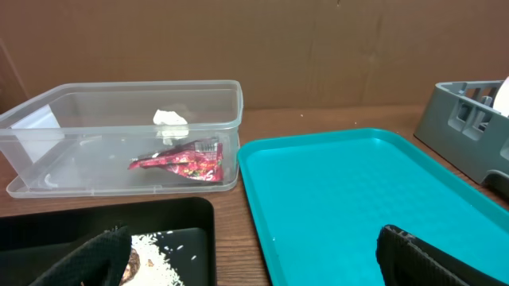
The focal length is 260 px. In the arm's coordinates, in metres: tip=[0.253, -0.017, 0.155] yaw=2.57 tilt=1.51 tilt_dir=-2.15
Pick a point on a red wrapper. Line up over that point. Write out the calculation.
Red wrapper: at (181, 162)
Spot straight below the gripper: below the picture
Offset right in the picture ≈ -0.093 m
Offset up in the picture ≈ 0.213 m
Picture right, in the arm's axes = (cos(yaw), sin(yaw)) = (cos(2.57), sin(2.57)) = (-0.841, 0.541)
Picture up, in the arm's axes = (-sin(yaw), cos(yaw)) = (-0.541, -0.841)
Move = offset right * picture right + offset up * picture up = -0.093 * (-0.841, 0.541) + 0.213 * (-0.541, -0.841) = (-0.037, -0.229) m
New position = tip + move = (0.253, -0.017) + (-0.037, -0.229) = (0.216, -0.246) m
Length of the move = sqrt((-0.037)^2 + (-0.229)^2) = 0.232 m
Lined up before the move (within 0.02 m)? 0.232 >= 0.02, so no
